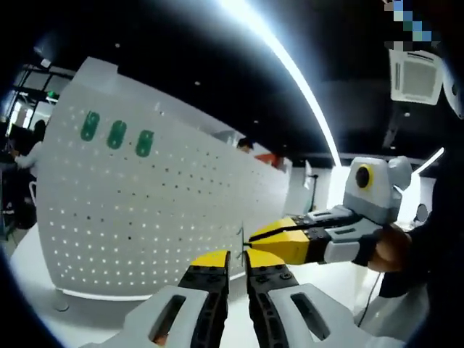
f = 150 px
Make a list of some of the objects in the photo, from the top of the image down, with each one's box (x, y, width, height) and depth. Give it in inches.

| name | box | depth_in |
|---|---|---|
| green plastic strip | [107, 120, 20, 30] | 7.0 |
| green plastic strip | [136, 130, 18, 27] | 8.5 |

